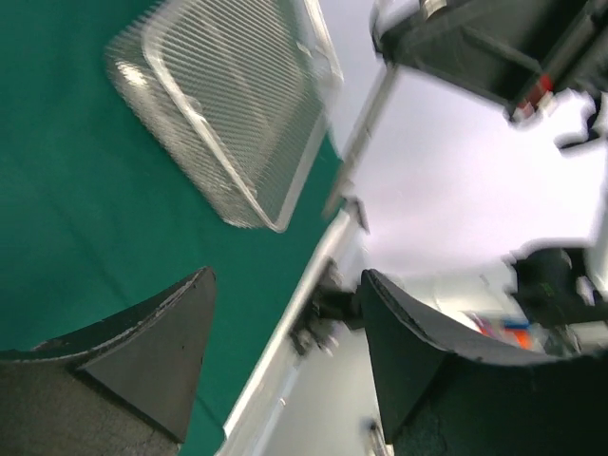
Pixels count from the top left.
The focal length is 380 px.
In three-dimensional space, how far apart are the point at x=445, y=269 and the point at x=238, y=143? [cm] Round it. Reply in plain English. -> The segment joining the point at x=445, y=269 and the point at x=238, y=143 has a length of 65 centimetres.
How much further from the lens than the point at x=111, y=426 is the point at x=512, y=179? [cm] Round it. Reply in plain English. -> The extra depth of the point at x=512, y=179 over the point at x=111, y=426 is 67 centimetres.
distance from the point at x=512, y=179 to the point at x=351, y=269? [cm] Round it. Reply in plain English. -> A string stretched from the point at x=512, y=179 to the point at x=351, y=269 would measure 38 centimetres.
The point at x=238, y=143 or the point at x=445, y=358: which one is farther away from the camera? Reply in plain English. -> Between the point at x=445, y=358 and the point at x=238, y=143, the one that lies farther from the camera is the point at x=238, y=143.
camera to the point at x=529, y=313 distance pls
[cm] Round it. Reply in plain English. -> The distance from the camera to the point at x=529, y=313 comes out to 44 centimetres.
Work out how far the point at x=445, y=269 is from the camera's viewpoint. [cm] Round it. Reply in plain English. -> The point at x=445, y=269 has a depth from the camera of 92 centimetres.
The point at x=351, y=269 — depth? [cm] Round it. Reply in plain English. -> The point at x=351, y=269 has a depth from the camera of 85 centimetres.
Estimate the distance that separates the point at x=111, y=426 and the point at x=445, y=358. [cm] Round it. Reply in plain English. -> The point at x=111, y=426 and the point at x=445, y=358 sit about 6 centimetres from each other.
